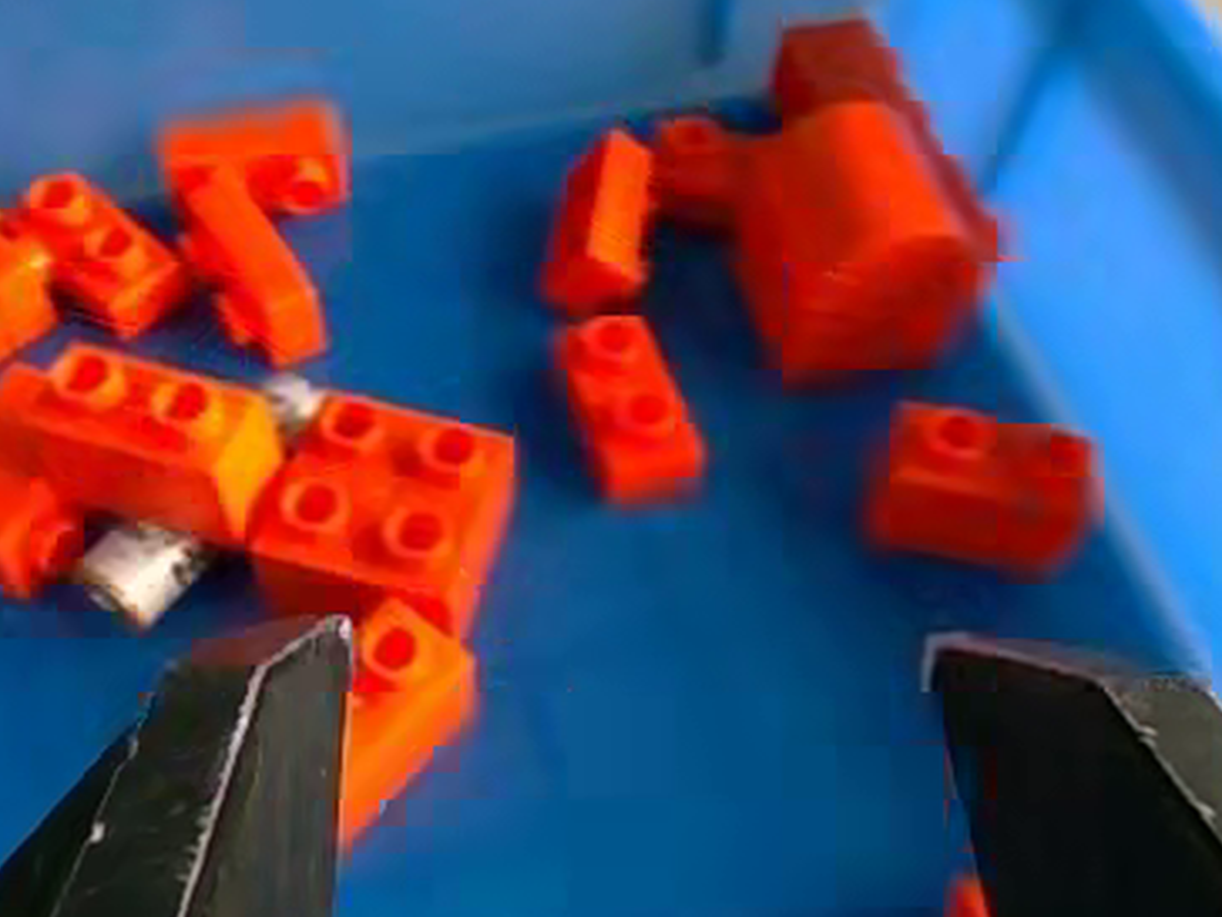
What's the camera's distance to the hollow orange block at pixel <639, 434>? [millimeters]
Depth: 206 millimeters.
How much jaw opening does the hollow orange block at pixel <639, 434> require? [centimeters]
About 1.6 centimeters, judging by the image.
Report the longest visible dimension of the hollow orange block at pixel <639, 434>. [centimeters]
Estimated 3.2 centimeters.
